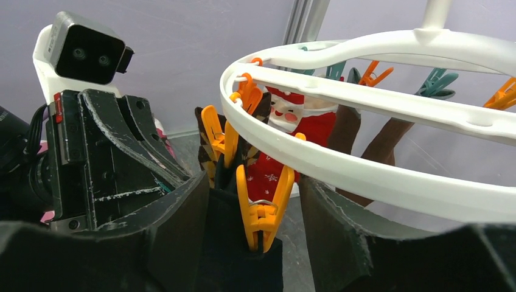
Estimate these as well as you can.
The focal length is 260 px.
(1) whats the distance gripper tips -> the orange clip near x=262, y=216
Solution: about 23 mm
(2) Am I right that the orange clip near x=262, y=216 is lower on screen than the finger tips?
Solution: yes
